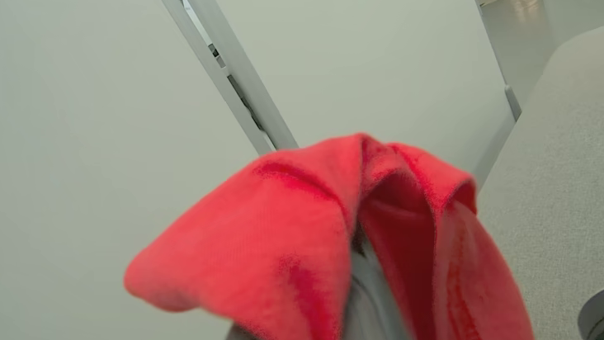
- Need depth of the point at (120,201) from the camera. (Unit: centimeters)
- Estimated at 56.6 cm.
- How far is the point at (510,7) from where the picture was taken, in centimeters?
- Looks like 335.0 cm.
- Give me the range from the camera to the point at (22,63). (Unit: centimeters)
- Its depth is about 50.5 cm.
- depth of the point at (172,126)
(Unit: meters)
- Maybe 0.627 m.
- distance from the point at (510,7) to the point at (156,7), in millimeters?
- About 3522 mm, straight-line.
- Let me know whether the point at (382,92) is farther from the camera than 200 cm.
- No
